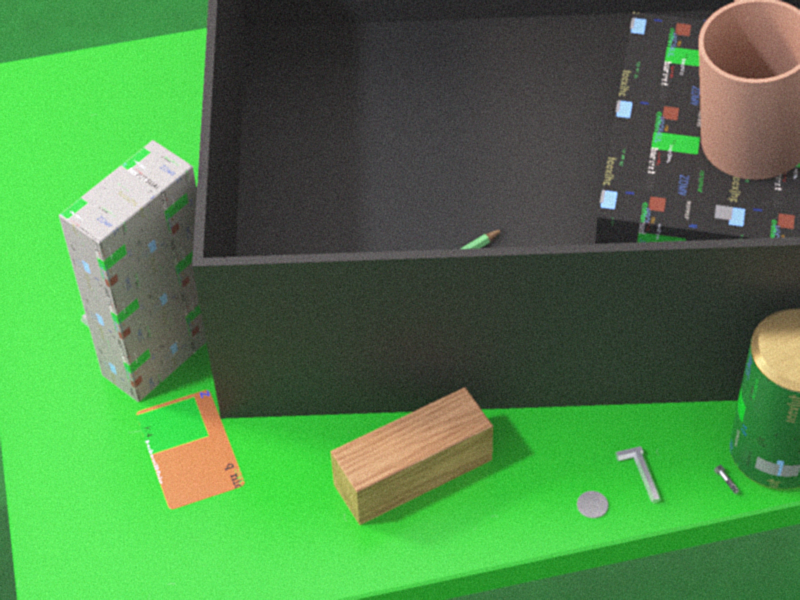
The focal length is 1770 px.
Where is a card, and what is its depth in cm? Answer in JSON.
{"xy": [190, 449], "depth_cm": 122.6}
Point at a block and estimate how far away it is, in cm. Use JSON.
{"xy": [412, 455], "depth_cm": 116.8}
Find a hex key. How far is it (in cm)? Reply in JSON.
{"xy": [642, 470], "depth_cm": 120.0}
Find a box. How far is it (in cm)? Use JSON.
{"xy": [138, 268], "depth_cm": 116.3}
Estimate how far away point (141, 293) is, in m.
1.18
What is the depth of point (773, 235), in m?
1.27
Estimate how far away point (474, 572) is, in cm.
116.3
